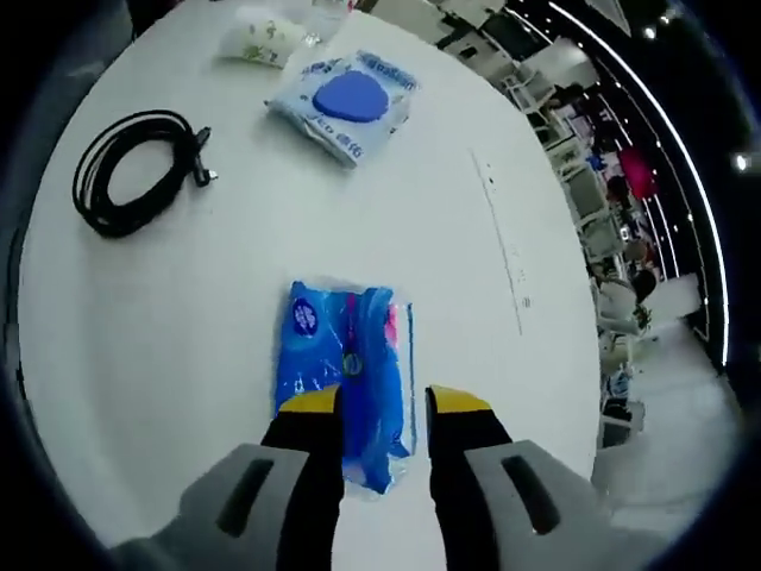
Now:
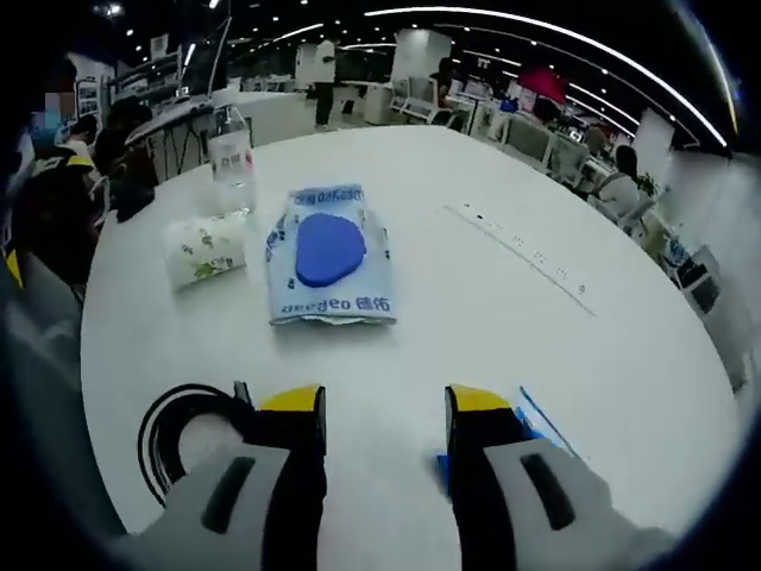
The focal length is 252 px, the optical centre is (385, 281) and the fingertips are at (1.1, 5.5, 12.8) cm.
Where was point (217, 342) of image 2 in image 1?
[217, 99]
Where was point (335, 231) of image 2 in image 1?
[369, 92]
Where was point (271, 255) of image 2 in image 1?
[307, 76]
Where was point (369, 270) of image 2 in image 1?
[369, 129]
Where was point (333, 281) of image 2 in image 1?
[335, 115]
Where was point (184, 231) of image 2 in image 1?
[260, 14]
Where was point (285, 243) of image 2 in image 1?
[325, 75]
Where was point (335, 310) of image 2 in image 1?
[318, 126]
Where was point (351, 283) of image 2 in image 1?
[346, 126]
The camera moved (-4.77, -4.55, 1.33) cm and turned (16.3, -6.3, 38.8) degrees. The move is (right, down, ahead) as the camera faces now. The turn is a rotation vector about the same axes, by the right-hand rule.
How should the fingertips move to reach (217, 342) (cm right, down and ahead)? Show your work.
In image 1: (217, 99)
Lens distortion: too large to triangulate
Estimated depth ≈ 17.9 cm
Right of the camera ≈ -14.6 cm
Down from the camera ≈ 5.3 cm
Offset = (right, down, depth) − fingertips = (-14.6, 5.3, 17.9) − (1.1, 5.5, 12.8) = (-15.7, -0.2, 5.1) cm
Between the fingers? no
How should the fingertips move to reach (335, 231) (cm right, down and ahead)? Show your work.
In image 1: (369, 92)
Lens distortion: too large to triangulate
Estimated depth ≈ 27.6 cm
Right of the camera ≈ -5.6 cm
Down from the camera ≈ -5.6 cm
Offset = (right, down, depth) − fingertips = (-5.6, -5.6, 27.6) − (1.1, 5.5, 12.8) = (-6.7, -11.1, 14.8) cm
Between the fingers? no
